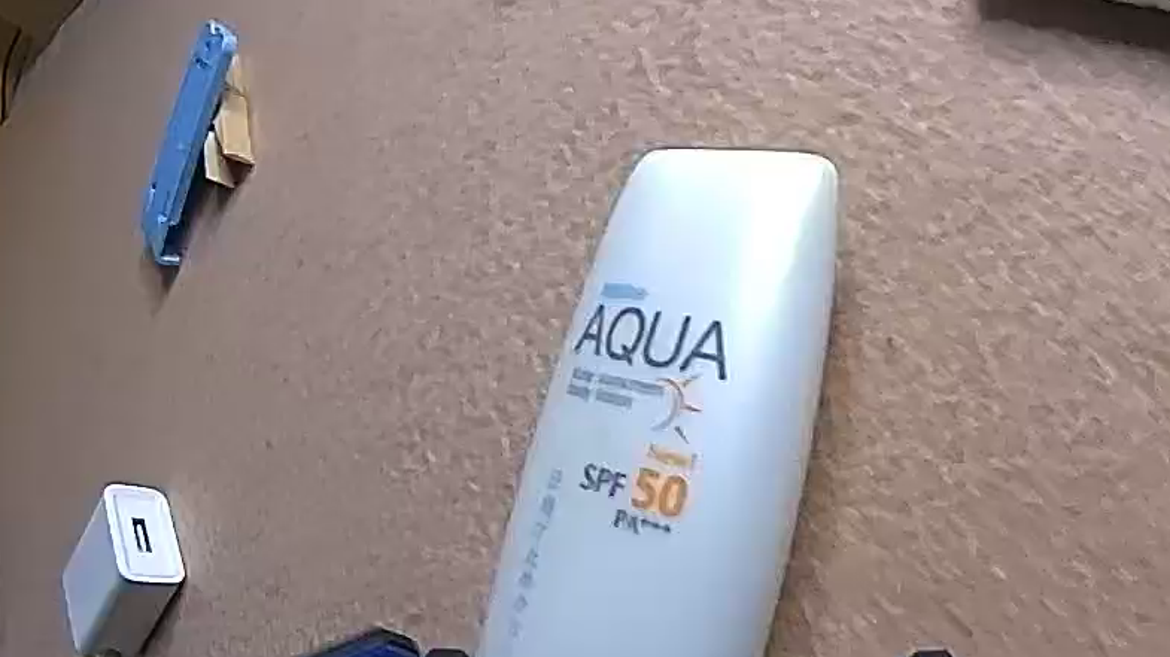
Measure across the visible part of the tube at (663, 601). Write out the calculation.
Physical size ≈ 3.8 cm
Edges: (500, 561), (767, 628)
Size in the image = √((767 − 500)² + (628 − 561)²) = 275 px
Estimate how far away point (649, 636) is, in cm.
11.2
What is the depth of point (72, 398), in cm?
30.5
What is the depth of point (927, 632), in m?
0.118
